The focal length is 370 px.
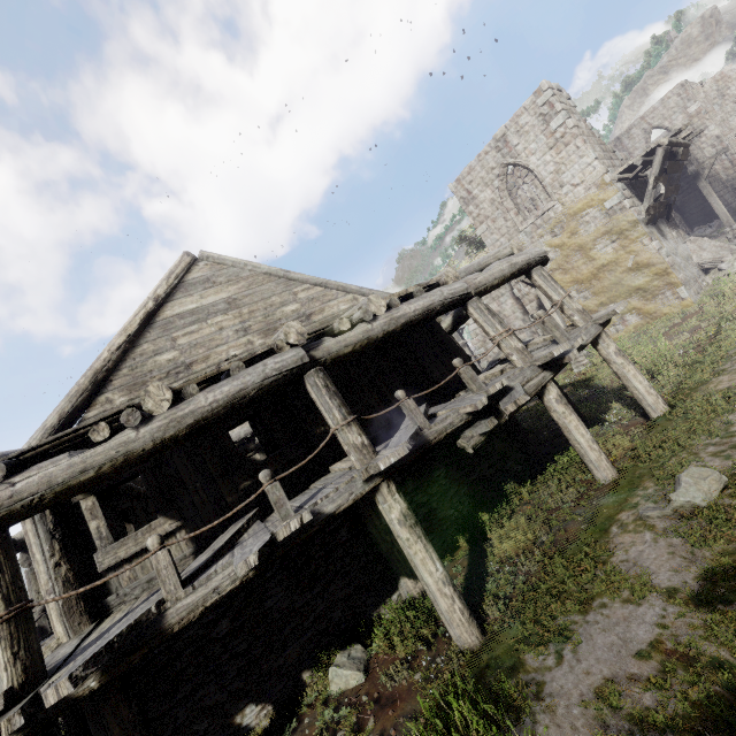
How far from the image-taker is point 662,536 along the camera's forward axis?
4855 millimetres

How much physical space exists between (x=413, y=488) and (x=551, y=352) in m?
4.11

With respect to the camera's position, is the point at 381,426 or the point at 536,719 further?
the point at 381,426

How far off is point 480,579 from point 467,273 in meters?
7.81

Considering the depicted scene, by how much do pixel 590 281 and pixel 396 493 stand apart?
53.3ft

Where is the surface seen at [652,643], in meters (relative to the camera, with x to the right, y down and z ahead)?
(2.85, 2.76, 3.68)

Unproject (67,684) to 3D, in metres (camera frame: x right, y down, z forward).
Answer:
(-2.74, 2.89, 3.35)

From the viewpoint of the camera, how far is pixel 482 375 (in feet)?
29.8

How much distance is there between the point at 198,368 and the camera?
8.06 meters

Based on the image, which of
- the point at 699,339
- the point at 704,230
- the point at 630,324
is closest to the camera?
the point at 699,339

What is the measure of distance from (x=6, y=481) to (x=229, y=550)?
287 cm

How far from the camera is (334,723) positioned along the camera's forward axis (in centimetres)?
529

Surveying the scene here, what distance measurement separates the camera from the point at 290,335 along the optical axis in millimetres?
6164

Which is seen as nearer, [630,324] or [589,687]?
[589,687]

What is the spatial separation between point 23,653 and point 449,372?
877 cm

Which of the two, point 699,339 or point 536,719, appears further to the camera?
point 699,339

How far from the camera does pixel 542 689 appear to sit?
3820 millimetres

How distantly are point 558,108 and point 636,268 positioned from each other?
7.55 meters

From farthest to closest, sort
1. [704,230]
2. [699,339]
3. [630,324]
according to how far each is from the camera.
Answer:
[704,230] > [630,324] > [699,339]

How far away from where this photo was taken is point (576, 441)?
7.48m

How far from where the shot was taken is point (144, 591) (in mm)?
6051

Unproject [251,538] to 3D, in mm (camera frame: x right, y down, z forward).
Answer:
(-1653, 2418, 5211)

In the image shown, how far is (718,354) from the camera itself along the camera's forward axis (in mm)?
9484
